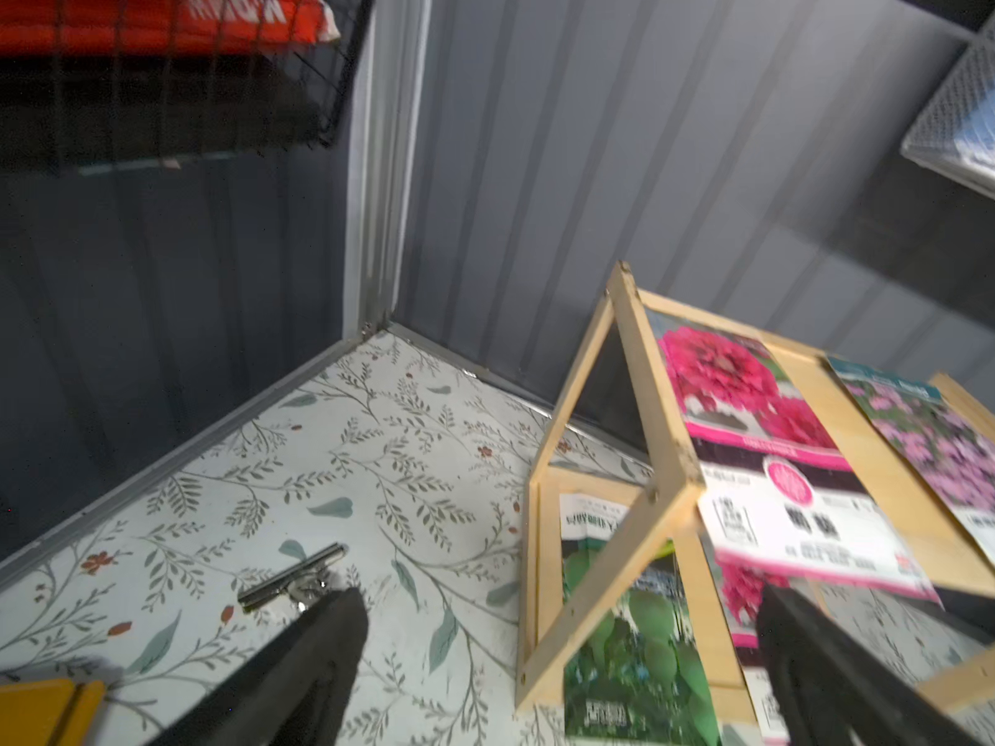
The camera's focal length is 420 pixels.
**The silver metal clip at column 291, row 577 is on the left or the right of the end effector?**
left

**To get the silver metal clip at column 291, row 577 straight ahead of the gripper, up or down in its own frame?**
down

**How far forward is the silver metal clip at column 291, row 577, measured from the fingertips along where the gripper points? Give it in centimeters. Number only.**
13.4

